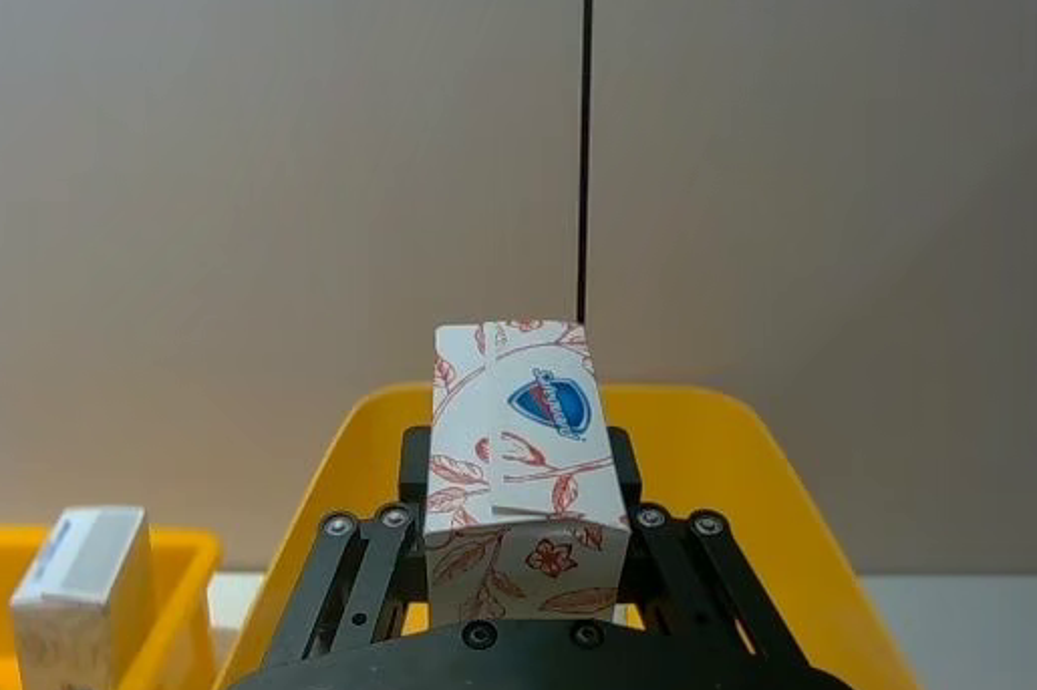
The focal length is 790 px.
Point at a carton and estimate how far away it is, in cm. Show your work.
Location: (526, 513)
Endpoints: (429, 474), (612, 467)
Apparent size = √((612 − 429)² + (474 − 467)²) = 183 px
Physical size ≈ 3.4 cm
Depth = focal length × physical size ÷ apparent size = 790 × 3.4 ÷ 183 = 14.7 cm
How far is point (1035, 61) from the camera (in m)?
0.359
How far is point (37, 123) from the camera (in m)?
0.385
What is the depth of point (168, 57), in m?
0.372
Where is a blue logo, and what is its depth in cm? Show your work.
Location: (556, 403)
Endpoints: (526, 386), (588, 420)
Apparent size = √((588 − 526)² + (420 − 386)²) = 71 px
Physical size ≈ 1.4 cm
Depth = focal length × physical size ÷ apparent size = 790 × 1.4 ÷ 71 = 15.6 cm
